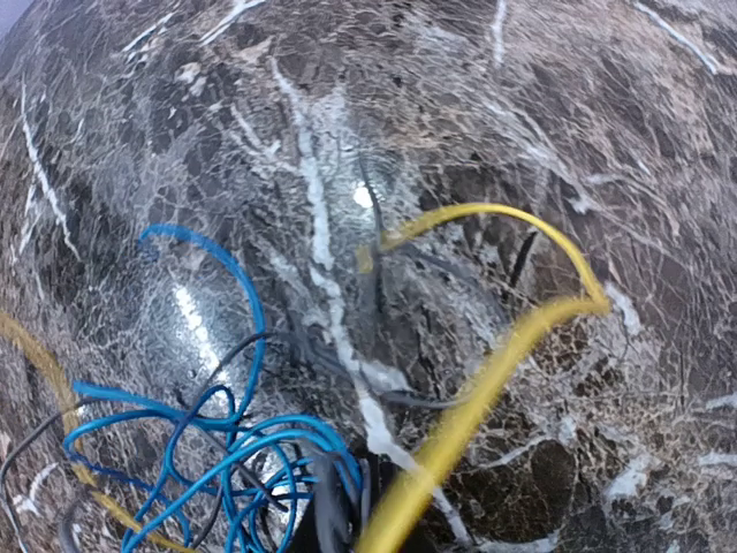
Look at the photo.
Input: The point at (x=426, y=486) closer than 6 in to the lens?
Output: yes
Input: Give me the depth of the point at (x=629, y=455). Give it in inches. Number only.
Output: 3.1
Input: Give me the range from the camera to the point at (x=203, y=23). Give it in inches. Number only.
Output: 6.3
